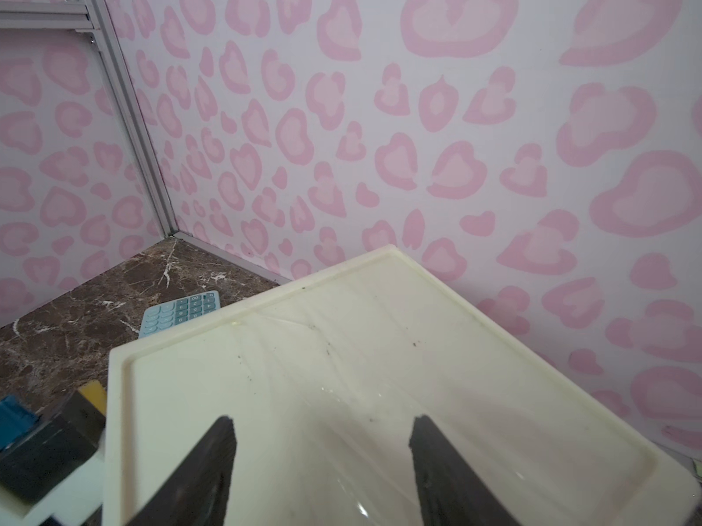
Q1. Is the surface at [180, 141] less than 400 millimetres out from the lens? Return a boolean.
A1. false

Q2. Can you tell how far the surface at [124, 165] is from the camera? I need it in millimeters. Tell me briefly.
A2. Maybe 589 millimetres.

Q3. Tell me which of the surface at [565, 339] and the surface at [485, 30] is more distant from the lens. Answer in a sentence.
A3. The surface at [565, 339] sits farther back.

